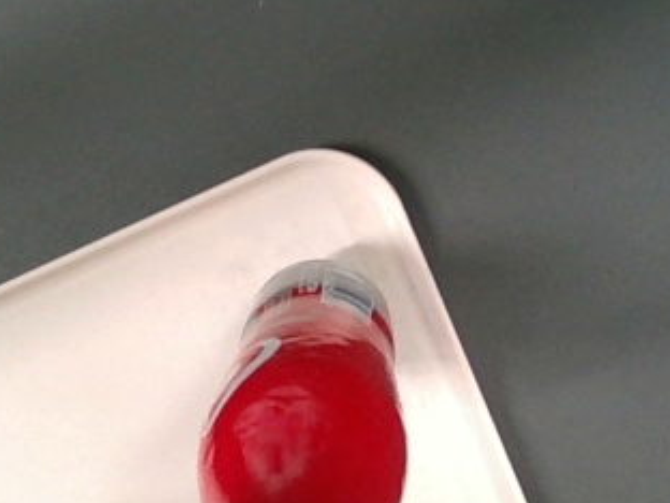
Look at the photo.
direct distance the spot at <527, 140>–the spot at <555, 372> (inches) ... 3.6
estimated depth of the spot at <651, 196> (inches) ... 12.4
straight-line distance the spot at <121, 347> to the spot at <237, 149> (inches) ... 3.7
